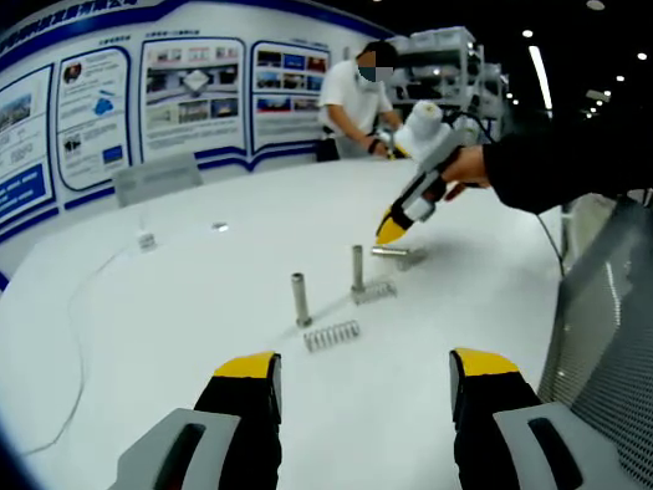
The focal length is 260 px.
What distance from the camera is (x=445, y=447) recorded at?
0.128 metres

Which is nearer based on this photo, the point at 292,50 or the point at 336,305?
the point at 336,305

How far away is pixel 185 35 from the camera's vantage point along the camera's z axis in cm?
138.9

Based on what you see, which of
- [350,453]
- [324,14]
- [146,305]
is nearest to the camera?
[350,453]

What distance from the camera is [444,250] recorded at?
0.394m

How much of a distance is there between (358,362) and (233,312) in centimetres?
15.3

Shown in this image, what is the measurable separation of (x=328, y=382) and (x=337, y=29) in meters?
3.249

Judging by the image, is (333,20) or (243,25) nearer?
(243,25)

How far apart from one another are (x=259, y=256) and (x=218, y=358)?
206 mm

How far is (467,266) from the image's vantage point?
1.123 feet

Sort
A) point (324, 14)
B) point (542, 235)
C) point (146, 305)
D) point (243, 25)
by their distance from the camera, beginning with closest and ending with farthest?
1. point (146, 305)
2. point (542, 235)
3. point (243, 25)
4. point (324, 14)

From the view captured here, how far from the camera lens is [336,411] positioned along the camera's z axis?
171 mm

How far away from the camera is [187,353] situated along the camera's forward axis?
223mm

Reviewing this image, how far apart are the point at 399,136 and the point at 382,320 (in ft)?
0.727

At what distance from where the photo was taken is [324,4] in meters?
1.980

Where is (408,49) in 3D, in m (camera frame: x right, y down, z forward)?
(0.768, -1.981, 2.032)

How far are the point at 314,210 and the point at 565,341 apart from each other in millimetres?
546

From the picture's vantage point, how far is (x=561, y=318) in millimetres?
242

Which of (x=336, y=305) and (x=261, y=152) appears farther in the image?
(x=261, y=152)

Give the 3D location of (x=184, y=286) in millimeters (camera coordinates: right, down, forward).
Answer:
(-201, 60, 331)

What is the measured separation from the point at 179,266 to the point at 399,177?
2.723 feet

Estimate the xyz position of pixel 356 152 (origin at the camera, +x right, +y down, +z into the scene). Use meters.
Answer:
(0.170, -0.549, 1.490)

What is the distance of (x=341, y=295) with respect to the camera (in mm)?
308
